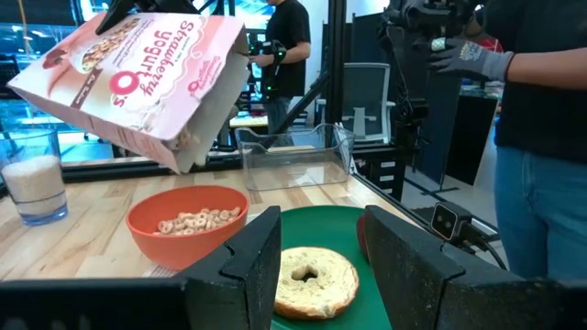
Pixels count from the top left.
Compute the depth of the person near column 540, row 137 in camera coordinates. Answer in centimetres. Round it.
about 70cm

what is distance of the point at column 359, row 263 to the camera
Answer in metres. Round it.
about 0.38m

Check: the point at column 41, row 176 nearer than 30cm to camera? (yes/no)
no

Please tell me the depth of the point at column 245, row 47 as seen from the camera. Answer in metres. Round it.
about 0.41m

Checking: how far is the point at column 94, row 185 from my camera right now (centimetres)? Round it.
about 65cm

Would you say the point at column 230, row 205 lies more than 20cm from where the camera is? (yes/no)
yes

